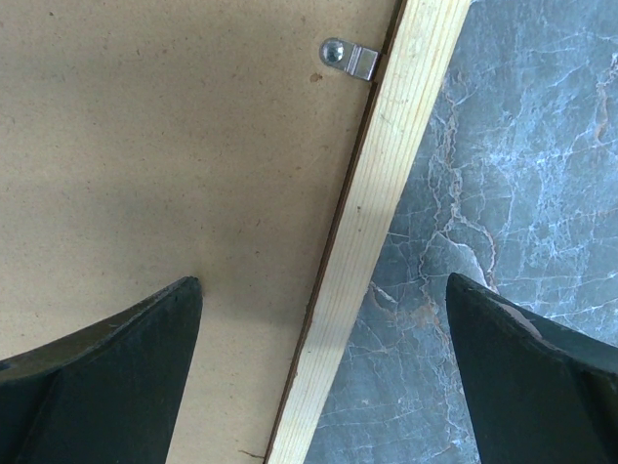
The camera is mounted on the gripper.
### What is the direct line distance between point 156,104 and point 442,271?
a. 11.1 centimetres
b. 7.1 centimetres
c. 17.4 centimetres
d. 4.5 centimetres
a

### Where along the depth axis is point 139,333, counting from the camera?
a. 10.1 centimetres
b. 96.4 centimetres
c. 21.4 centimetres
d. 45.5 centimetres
a

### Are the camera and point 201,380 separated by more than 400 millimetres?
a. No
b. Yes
a

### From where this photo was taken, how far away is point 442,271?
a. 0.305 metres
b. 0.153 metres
b

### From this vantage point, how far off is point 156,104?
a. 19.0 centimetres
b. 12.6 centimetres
b

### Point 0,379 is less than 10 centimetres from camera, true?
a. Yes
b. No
a

